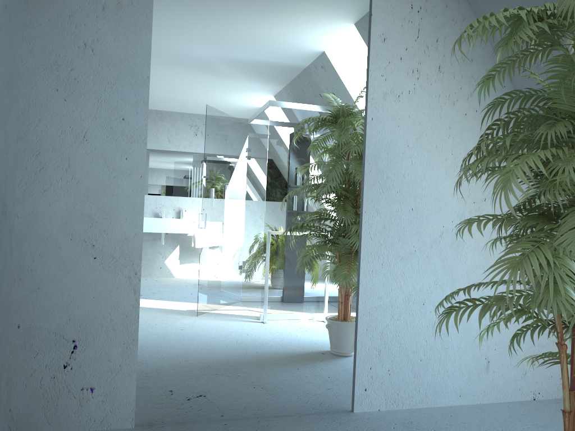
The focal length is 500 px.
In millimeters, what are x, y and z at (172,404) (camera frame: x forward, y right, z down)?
(2368, -549, 901)

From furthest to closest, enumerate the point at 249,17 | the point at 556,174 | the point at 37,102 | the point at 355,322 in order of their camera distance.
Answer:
the point at 355,322 > the point at 249,17 > the point at 37,102 > the point at 556,174

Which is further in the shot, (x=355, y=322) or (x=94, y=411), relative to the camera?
(x=355, y=322)

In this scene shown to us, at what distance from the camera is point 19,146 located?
2.16 m

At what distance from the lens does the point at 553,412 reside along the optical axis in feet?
8.95

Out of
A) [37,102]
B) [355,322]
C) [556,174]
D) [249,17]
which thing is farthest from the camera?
[355,322]

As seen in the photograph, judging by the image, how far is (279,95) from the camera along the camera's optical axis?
2492 millimetres

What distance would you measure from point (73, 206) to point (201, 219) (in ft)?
1.88

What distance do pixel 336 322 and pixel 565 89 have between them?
1.50 m

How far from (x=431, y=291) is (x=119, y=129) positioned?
5.92 ft

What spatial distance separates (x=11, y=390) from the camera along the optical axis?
216 centimetres

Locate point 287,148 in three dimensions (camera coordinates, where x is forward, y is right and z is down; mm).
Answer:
(2505, 1, -335)

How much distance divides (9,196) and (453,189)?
7.15ft

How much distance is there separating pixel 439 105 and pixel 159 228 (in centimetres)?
162

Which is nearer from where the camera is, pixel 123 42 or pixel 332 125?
pixel 123 42

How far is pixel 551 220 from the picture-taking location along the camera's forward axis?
1766 mm

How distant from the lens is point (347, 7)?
2583mm

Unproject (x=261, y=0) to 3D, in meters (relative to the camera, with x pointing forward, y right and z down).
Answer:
(2.46, -0.13, -1.06)

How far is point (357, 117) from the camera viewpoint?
8.55ft

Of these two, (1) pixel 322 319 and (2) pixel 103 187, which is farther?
(1) pixel 322 319

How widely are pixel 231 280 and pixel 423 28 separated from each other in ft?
5.52

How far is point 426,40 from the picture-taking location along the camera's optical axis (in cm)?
269

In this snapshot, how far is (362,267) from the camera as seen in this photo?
2.61m
